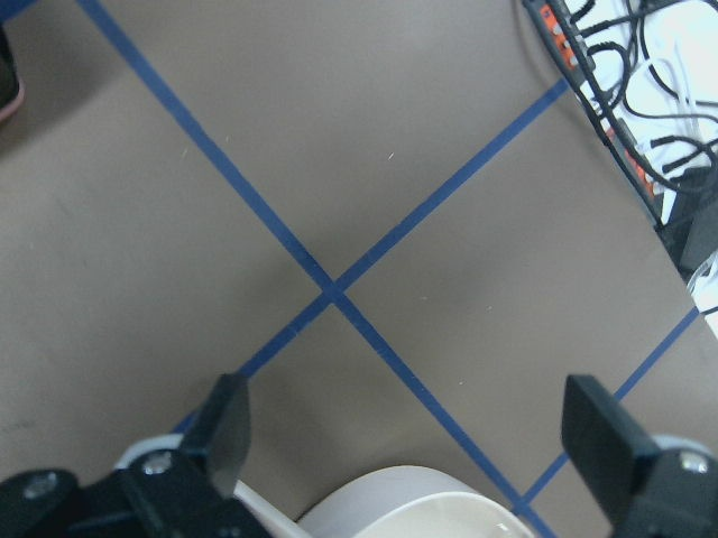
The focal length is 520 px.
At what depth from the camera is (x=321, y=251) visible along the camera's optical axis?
35.0cm

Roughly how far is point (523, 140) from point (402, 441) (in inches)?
9.55

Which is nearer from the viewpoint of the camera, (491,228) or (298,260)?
(298,260)

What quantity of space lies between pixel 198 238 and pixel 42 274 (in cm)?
8.8

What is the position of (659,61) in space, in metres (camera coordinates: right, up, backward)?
(0.253, 0.177, -0.443)

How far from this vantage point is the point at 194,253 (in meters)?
0.322

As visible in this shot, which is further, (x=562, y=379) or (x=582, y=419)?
(x=562, y=379)

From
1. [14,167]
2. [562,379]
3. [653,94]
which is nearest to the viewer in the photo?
[14,167]

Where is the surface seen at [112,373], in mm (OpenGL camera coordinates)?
(-150, -64, -310)

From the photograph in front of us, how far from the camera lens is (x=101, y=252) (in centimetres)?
30.5

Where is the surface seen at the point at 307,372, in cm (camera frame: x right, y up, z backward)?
(-3.8, -7.1, -35.1)

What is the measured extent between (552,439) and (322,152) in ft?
0.947

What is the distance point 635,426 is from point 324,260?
25.7 centimetres

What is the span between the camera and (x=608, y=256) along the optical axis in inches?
16.77

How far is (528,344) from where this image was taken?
0.408m

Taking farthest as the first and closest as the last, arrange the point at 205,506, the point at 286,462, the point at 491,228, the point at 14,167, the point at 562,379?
the point at 562,379, the point at 491,228, the point at 286,462, the point at 14,167, the point at 205,506

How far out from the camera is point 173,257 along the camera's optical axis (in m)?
0.318

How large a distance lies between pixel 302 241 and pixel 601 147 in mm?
258

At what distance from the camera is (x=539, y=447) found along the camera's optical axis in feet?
1.353

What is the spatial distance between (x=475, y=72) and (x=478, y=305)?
0.172m

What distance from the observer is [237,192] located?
1.079ft

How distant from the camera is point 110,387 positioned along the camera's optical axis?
31.0 cm
